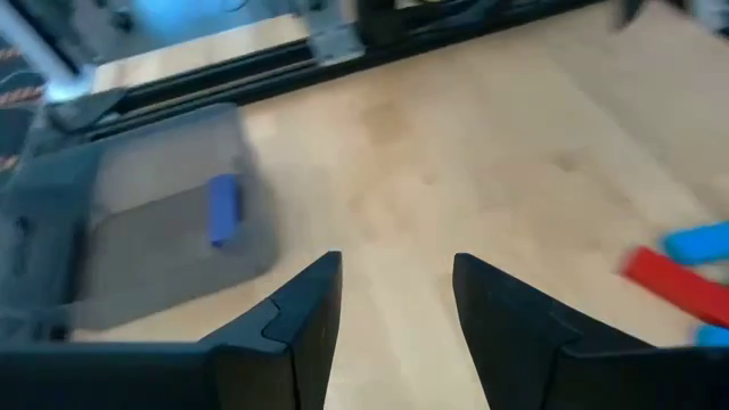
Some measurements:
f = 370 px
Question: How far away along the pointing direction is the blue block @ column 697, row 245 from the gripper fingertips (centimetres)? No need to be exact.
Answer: 15

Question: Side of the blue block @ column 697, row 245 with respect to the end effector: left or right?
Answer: right

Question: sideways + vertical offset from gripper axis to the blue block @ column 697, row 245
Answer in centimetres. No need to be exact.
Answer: right: 24; down: 6

